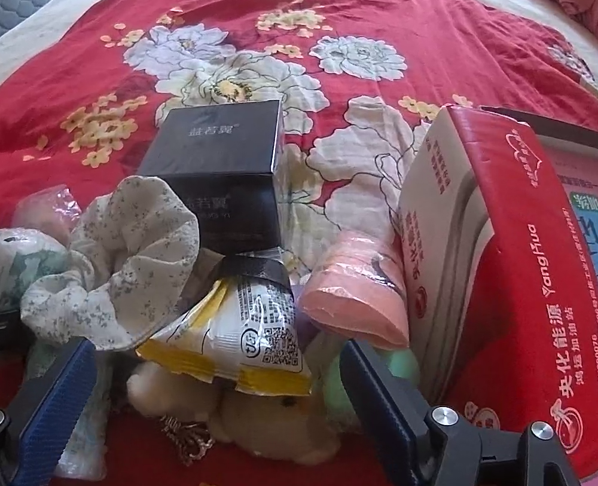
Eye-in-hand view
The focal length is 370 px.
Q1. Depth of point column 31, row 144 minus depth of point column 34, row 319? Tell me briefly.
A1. Roughly 154 mm.

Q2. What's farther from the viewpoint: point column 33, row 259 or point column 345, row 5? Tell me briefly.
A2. I'd go with point column 345, row 5.

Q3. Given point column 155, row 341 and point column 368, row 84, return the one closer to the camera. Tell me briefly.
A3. Point column 155, row 341 is nearer.

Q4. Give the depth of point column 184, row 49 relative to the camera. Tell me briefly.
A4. I'd estimate 381 mm.

